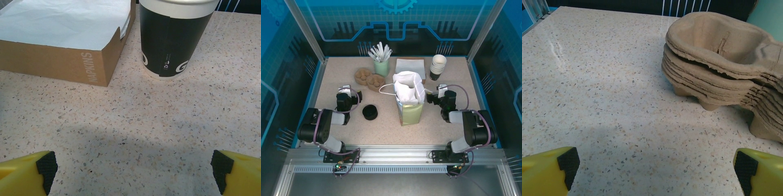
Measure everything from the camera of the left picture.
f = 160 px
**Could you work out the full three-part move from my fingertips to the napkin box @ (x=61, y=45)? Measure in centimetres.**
left: 8.8 cm, up: 4.6 cm and forward: 13.6 cm

